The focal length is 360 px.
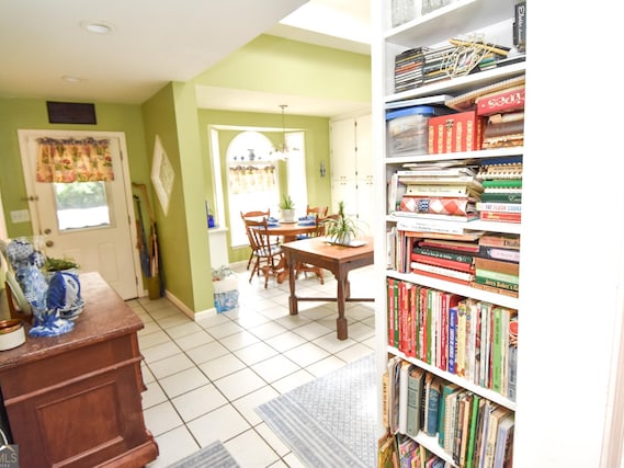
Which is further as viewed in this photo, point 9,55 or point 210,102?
point 210,102

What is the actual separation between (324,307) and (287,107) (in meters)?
2.83

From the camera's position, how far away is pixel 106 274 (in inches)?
162

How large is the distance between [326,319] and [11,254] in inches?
104

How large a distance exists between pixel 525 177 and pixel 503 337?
524 mm

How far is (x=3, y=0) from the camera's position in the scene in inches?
64.5

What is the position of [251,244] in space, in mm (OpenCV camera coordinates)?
(-828, 150, 4880)

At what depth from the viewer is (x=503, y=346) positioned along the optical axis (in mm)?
1187

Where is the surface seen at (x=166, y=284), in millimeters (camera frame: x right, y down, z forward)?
(-1785, 616, 4329)

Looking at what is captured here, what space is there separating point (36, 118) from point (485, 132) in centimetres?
414

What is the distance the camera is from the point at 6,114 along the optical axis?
11.1 ft

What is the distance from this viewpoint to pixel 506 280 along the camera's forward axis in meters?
1.19

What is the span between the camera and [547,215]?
943 mm

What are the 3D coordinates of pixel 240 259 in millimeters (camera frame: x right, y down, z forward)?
(-1179, 415, 5879)

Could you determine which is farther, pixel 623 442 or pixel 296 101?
pixel 296 101

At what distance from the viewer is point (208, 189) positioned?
17.2ft

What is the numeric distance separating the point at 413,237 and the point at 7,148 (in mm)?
4009

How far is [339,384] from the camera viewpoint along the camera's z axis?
99.0 inches

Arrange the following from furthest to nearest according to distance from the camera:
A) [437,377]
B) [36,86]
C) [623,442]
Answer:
[36,86], [437,377], [623,442]

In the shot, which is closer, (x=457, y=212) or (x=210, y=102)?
(x=457, y=212)

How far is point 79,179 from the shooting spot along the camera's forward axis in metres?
3.74

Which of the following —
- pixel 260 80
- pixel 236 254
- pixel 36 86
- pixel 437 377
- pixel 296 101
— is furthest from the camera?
pixel 236 254

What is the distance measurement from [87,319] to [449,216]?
5.81 feet
